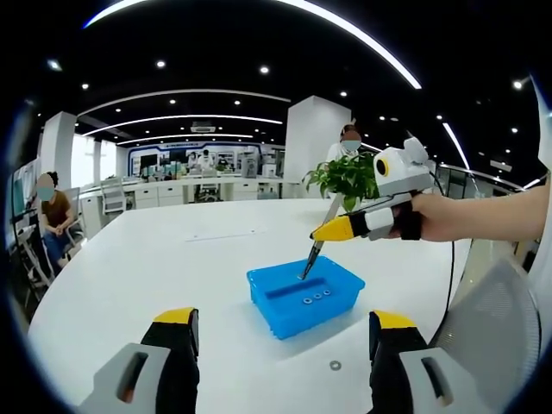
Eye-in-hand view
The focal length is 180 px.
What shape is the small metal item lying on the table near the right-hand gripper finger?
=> A ring
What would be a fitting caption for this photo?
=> A hand-held gripper tool reaches into a blue bin on a white table in an office-like room.
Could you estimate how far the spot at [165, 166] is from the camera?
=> 4207 millimetres
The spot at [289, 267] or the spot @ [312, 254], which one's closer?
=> The spot @ [312, 254]
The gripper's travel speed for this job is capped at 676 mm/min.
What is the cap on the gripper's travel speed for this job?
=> 676 mm/min
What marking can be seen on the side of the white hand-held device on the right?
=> It has a round yellow and black marking that looks like an eye.
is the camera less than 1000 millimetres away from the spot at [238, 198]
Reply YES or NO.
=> NO
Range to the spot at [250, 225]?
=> 686 millimetres
